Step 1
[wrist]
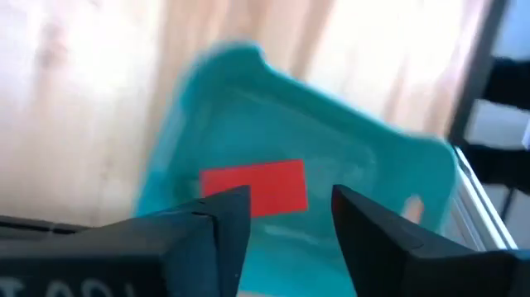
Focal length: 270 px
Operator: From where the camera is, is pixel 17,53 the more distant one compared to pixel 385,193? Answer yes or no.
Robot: No
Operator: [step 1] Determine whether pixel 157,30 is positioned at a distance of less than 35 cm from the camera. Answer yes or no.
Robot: Yes
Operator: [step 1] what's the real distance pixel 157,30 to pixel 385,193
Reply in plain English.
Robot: The straight-line distance between pixel 157,30 and pixel 385,193 is 18.9 cm.
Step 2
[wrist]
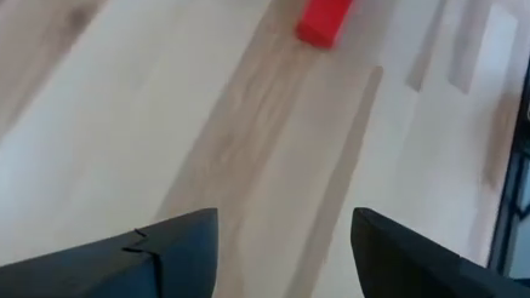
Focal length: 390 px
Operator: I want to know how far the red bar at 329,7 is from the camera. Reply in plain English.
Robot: The distance from the camera to the red bar at 329,7 is 27.9 cm.
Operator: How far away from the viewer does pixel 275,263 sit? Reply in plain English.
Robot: Pixel 275,263 sits 23.9 cm from the camera.
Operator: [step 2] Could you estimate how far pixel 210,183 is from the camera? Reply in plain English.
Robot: In camera coordinates, pixel 210,183 has a depth of 23.5 cm.
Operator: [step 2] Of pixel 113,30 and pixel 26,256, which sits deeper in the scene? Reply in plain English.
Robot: From the camera's viewpoint, the farther of pixel 113,30 and pixel 26,256 is pixel 113,30.
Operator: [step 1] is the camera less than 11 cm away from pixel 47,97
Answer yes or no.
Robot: No
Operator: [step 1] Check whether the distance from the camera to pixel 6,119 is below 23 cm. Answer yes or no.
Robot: Yes
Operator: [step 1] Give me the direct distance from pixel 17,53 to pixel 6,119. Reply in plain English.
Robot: The straight-line distance between pixel 17,53 and pixel 6,119 is 3.4 cm.
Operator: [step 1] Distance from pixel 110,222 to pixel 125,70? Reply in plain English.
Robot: Measured in 3D, the distance from pixel 125,70 to pixel 110,222 is 9.1 cm.
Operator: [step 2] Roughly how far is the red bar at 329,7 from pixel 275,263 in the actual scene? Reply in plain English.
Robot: The Euclidean distance from the red bar at 329,7 to pixel 275,263 measures 17.8 cm.
